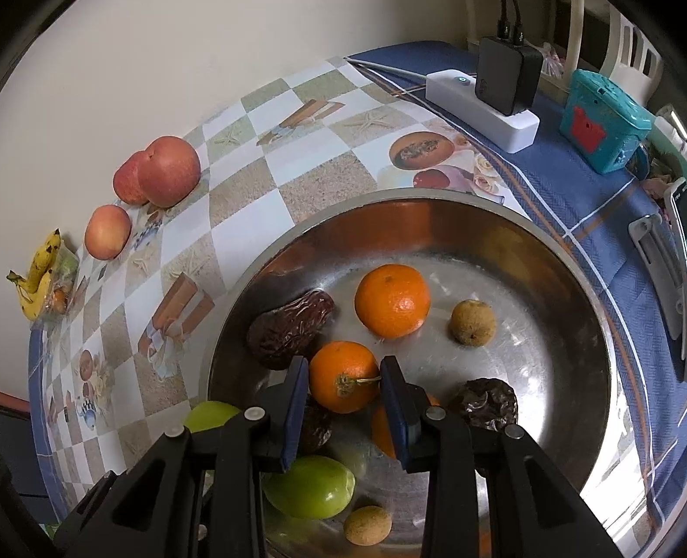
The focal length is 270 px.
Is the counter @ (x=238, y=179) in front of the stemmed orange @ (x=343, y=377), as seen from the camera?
No
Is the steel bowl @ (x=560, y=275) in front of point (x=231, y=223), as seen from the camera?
Yes
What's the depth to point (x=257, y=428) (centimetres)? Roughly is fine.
Around 7 centimetres
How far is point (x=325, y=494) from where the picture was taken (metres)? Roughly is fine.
Around 0.09 metres
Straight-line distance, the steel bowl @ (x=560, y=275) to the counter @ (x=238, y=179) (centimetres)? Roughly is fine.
Around 26 centimetres
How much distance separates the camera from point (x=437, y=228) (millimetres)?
Around 145 millimetres
